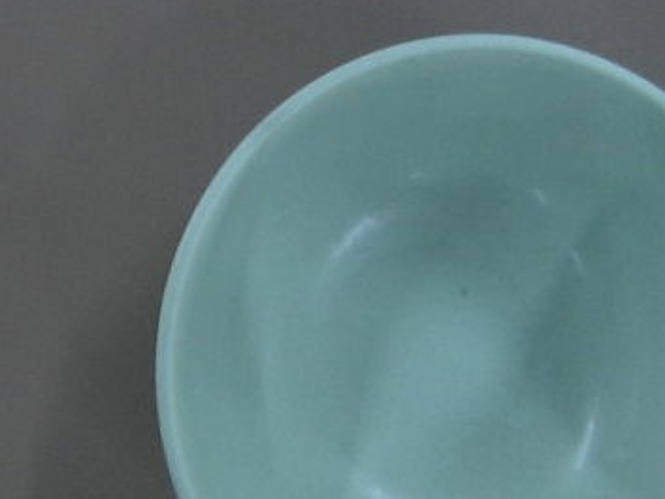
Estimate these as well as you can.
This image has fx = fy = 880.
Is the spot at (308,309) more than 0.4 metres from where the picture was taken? Nope.
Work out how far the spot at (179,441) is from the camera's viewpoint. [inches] 6.8 inches.
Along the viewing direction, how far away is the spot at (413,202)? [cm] 23.6 centimetres.
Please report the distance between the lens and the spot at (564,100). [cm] 20.2 centimetres.
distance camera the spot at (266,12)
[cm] 23.8 centimetres.
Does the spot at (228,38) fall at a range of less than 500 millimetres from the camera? Yep.
